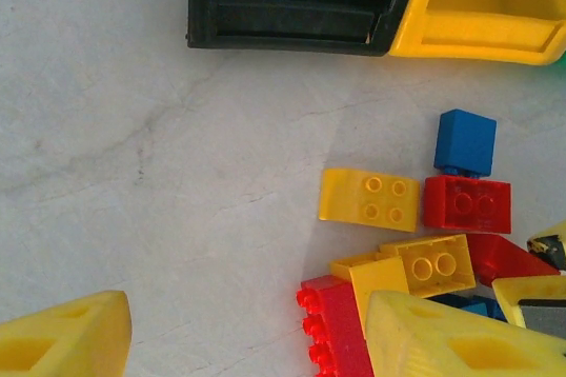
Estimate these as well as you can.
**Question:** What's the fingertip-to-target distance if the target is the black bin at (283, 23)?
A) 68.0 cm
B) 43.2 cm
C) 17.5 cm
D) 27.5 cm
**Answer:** C)

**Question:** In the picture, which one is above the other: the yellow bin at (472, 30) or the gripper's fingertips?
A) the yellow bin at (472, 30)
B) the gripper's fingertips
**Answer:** A)

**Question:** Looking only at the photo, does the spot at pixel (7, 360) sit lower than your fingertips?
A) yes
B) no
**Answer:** A)

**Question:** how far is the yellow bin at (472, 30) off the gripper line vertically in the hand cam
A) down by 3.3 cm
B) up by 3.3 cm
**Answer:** B)

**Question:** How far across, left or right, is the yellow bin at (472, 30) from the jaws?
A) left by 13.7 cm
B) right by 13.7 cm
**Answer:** B)

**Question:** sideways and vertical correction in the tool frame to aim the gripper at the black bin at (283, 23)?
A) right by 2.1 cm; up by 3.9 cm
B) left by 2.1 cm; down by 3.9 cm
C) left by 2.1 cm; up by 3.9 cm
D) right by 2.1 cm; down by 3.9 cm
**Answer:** A)

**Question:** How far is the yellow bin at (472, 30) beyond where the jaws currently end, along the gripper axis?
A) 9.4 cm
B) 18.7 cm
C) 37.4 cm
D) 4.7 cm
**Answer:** B)

